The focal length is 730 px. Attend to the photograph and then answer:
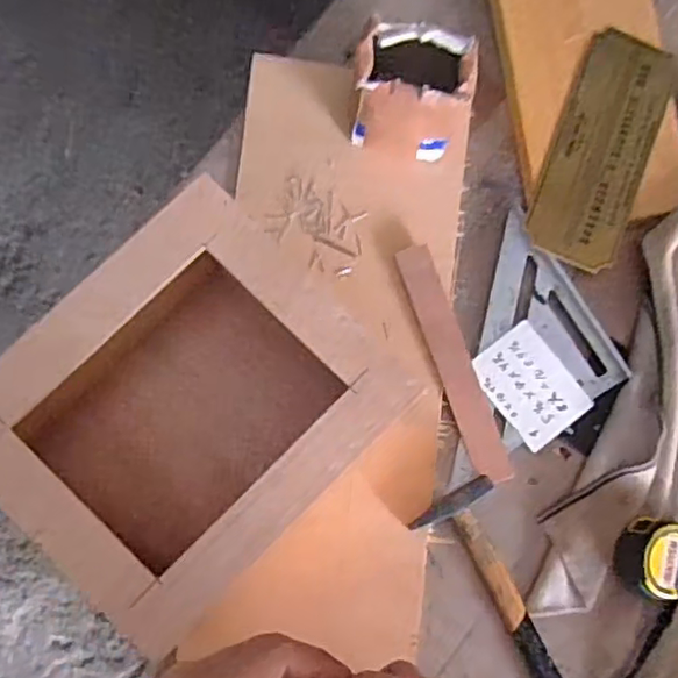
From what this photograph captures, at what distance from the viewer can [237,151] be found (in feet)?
2.21

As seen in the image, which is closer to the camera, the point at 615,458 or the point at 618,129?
the point at 615,458

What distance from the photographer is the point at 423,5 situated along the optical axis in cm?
74.8

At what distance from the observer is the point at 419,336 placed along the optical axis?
0.64 meters

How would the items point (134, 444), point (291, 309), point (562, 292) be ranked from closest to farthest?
point (291, 309) → point (134, 444) → point (562, 292)

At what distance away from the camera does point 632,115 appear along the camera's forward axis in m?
0.70

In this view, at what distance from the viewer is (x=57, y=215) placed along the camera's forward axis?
142.9 cm

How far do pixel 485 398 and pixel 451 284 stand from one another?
104mm

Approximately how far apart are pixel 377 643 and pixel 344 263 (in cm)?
32.3

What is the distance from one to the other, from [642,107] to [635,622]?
458mm

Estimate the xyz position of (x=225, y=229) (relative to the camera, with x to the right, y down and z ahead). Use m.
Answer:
(-0.078, -0.071, 0.512)

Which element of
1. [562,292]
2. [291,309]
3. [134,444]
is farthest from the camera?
[562,292]

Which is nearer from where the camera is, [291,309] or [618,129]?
[291,309]

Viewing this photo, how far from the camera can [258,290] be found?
50.6cm

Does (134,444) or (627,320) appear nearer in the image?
(134,444)

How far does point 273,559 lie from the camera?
57.3 cm

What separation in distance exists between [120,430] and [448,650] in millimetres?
323

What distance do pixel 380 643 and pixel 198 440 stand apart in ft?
0.73

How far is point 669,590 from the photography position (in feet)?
1.90

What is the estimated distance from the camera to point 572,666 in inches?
22.91

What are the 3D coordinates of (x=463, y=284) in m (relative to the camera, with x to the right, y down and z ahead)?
(0.110, -0.044, 0.666)

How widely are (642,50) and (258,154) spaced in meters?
0.36

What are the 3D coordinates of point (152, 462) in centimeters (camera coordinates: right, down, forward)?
(-15.0, 10.1, 57.6)
